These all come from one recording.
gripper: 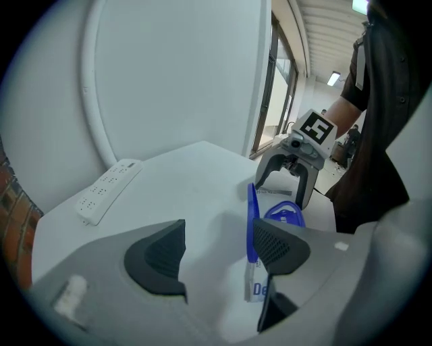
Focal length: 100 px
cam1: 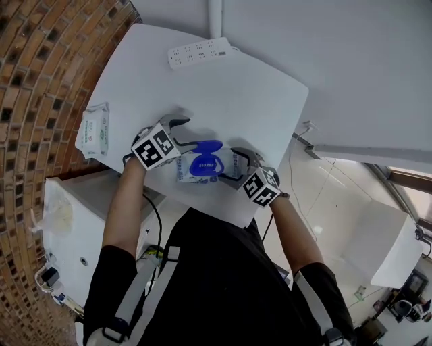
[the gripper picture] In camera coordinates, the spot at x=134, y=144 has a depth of 29.7 centimeters.
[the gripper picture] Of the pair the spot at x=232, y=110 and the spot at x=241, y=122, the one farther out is the spot at x=241, y=122.
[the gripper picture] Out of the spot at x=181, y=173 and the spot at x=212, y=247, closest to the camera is the spot at x=212, y=247.
